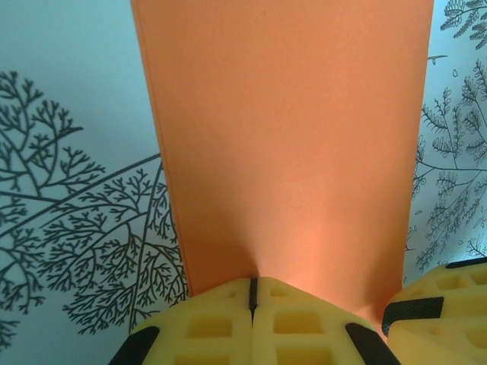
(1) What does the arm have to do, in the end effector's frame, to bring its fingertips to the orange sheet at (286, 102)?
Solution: right by 0.9 centimetres, up by 5.6 centimetres, forward by 1.4 centimetres
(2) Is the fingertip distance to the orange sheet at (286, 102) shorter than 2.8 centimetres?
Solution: no
